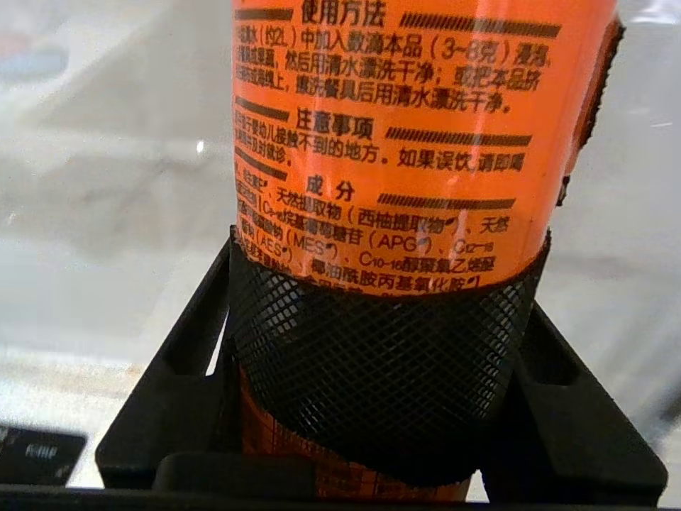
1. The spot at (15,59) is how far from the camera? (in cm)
29.0
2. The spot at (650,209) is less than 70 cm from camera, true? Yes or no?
yes
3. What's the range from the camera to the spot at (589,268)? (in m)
0.372
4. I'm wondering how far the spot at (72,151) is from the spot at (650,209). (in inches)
16.5
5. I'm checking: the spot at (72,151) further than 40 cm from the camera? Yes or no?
no
